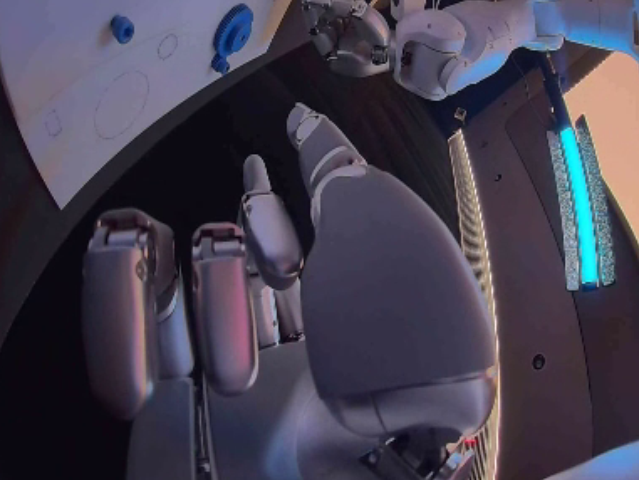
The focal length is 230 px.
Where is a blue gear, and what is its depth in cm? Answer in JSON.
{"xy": [232, 32], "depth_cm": 23.4}
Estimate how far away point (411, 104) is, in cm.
209.8
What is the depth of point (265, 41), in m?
0.37
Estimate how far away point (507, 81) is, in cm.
201.0
